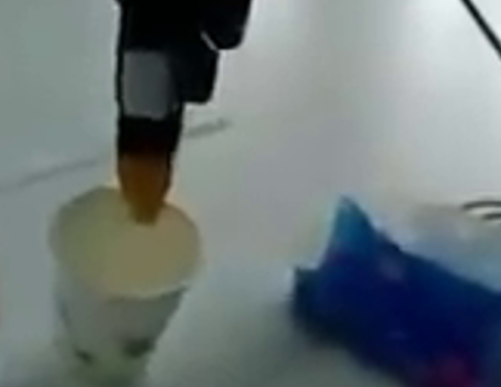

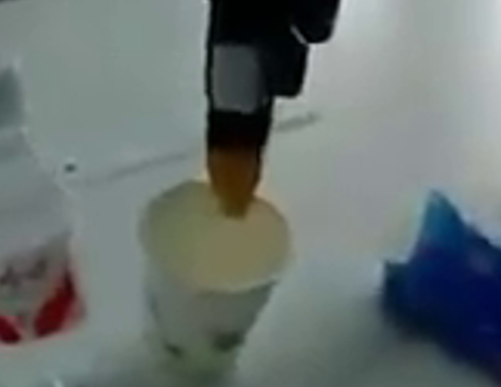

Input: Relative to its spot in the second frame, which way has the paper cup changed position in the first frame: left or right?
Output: Left
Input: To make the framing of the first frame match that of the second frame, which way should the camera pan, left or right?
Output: Left
